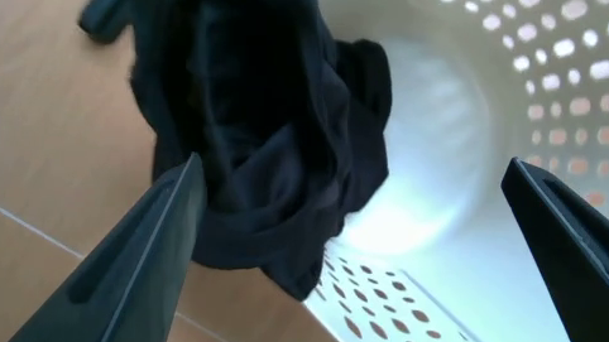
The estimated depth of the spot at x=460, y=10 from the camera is 48.6 cm.
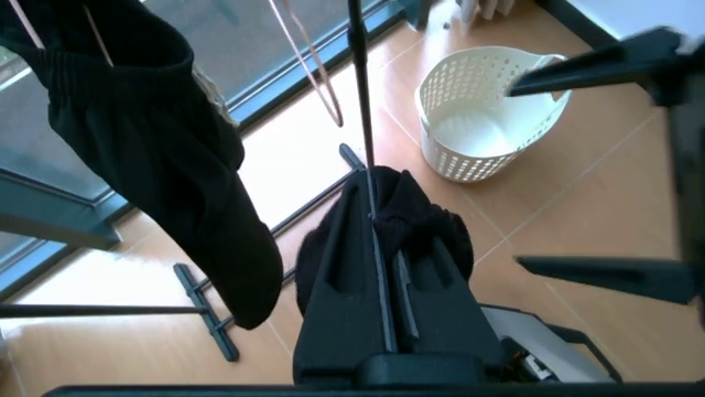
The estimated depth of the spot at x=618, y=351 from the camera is 113.4 cm.
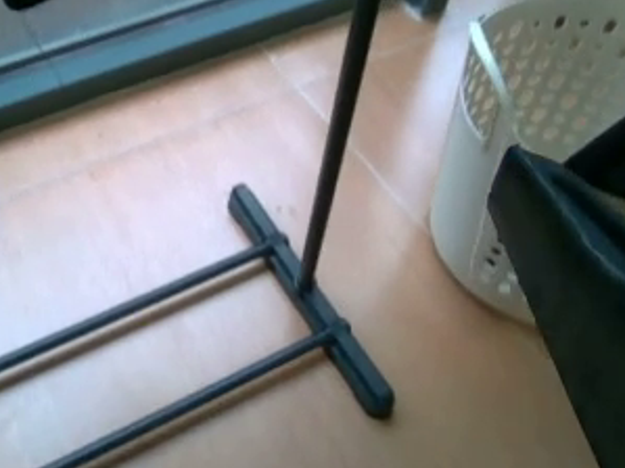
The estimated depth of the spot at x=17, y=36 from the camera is 109.0 cm.
